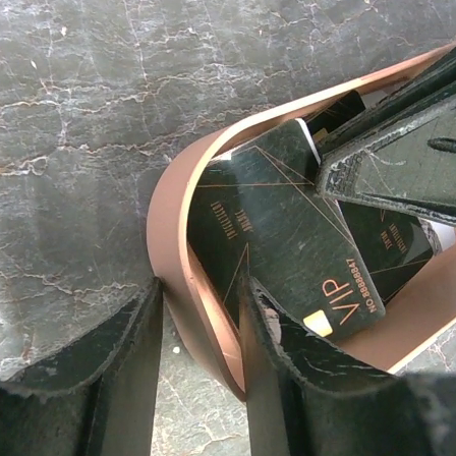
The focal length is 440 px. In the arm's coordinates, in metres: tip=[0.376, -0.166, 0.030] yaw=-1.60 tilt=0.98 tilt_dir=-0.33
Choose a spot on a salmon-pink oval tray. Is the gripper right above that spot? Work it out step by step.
Salmon-pink oval tray: pixel (172, 216)
Going straight down, the gripper lands at: (179, 283)
Offset right in the image ≈ -0.017 m
Offset up in the image ≈ 0.023 m
Image right, in the arm's axes = (cos(yaw), sin(yaw)) = (cos(-1.60), sin(-1.60)) = (-0.029, -1.000)
Image up, in the arm's axes = (-sin(yaw), cos(yaw)) = (1.000, -0.029)
Move = offset right × image right + offset up × image up = -0.017 × (-0.029, -1.000) + 0.023 × (1.000, -0.029) = (0.023, 0.016) m
Goal = tip + move = (0.376, -0.166) + (0.023, 0.016) = (0.399, -0.150) m
Length of the move = √(0.023² + 0.016²) = 0.028 m
Lined up (within 0.02 m)? 0.028 ≥ 0.02, so no
